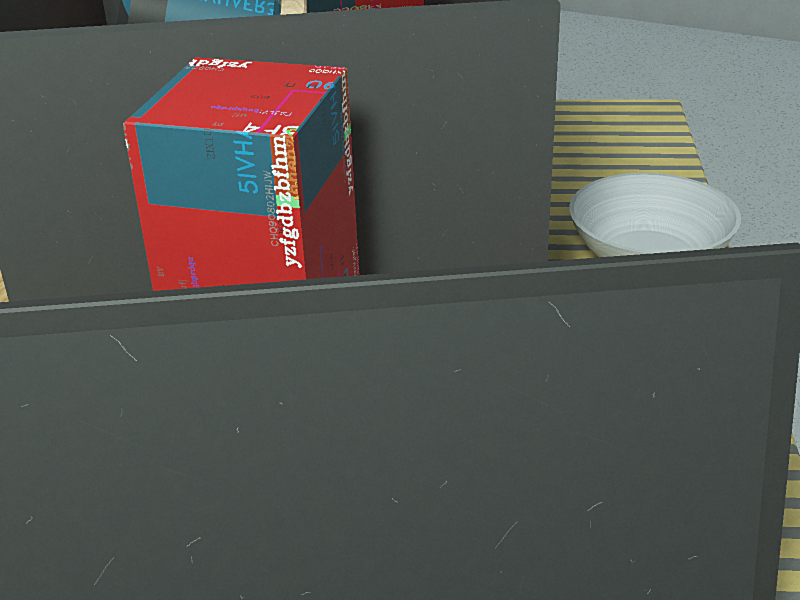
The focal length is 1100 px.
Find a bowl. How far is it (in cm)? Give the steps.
Position in the image: (652, 215)
Endpoints: (572, 218), (736, 206)
Apparent span = √((736 - 572)² + (218 - 206)²) = 164 px
Real span ≈ 11.1 cm
Depth = focal length × real span / apparent span = 1100 × 11.1 / 164 = 74.5 cm
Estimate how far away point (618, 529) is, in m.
0.391
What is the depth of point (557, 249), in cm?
77.5
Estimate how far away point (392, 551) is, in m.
0.386
